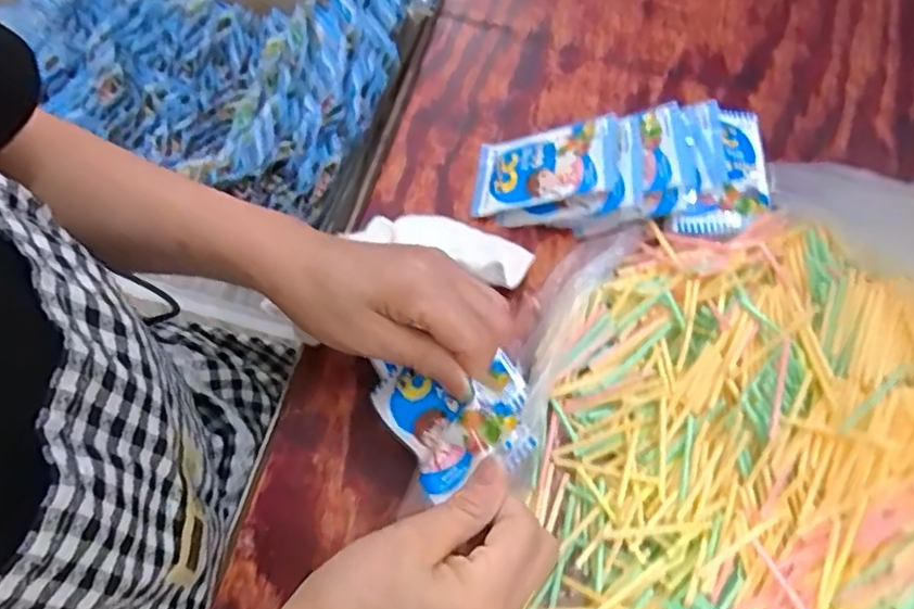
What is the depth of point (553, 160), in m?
0.462
